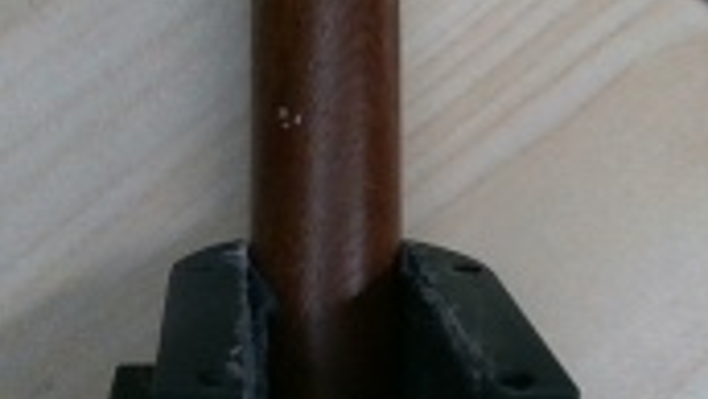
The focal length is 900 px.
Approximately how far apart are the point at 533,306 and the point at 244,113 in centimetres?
4.6

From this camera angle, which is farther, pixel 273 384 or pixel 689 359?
pixel 689 359

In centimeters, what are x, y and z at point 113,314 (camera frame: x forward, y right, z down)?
(11.1, -3.1, 1.5)

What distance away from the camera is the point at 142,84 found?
4.62 inches

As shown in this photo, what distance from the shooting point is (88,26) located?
118 millimetres

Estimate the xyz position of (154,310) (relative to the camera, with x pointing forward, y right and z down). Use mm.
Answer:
(112, -26, 14)

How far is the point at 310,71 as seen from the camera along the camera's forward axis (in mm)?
93

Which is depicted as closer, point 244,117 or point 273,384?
point 273,384

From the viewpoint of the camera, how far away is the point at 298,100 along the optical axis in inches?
3.66

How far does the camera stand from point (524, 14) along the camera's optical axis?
12.8 centimetres

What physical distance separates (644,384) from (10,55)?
94 mm

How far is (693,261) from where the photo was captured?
0.412 feet

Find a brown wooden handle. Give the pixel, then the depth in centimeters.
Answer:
[323, 80], 9.3 centimeters

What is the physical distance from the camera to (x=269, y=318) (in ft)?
0.293

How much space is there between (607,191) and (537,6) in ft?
0.089

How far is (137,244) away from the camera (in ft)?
0.372

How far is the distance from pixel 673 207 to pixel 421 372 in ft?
0.182
